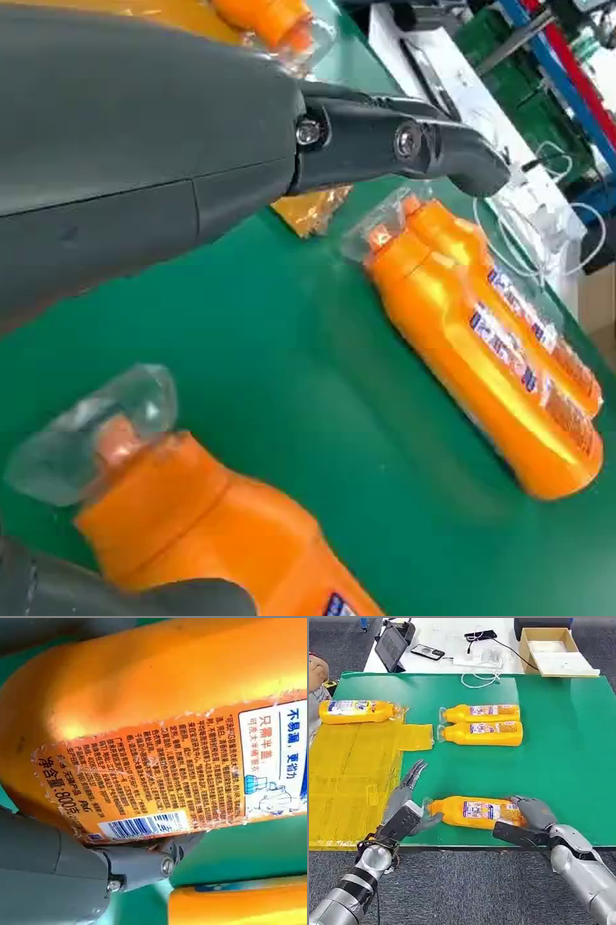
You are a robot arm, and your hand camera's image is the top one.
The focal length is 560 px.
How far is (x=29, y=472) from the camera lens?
216 millimetres

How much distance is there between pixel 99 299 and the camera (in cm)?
29.0

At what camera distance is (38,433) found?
0.231m

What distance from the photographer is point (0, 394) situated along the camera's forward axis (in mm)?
235
